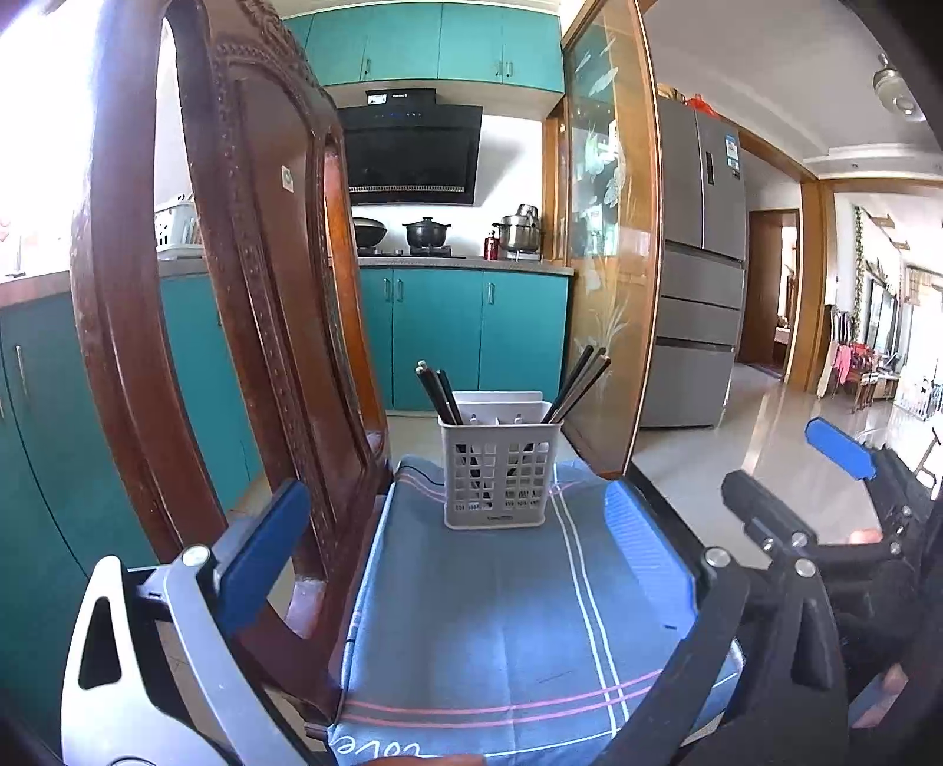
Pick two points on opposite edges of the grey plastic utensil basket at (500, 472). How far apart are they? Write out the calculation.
Real span ~ 13.6 cm
Edges: (442, 461), (555, 461)
Apparent span = 555 - 442 = 113 px
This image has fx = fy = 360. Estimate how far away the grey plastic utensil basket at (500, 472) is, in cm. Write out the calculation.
Distance from the camera = focal length * real span / apparent span = 360 * 13.6 / 113 = 43.3 cm
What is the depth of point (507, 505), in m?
0.44
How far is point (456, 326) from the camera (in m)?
1.69
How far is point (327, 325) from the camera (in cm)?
34.4
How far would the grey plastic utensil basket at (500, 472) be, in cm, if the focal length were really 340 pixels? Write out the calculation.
Distance from the camera = focal length * real span / apparent span = 340 * 13.6 / 113 = 40.9 cm
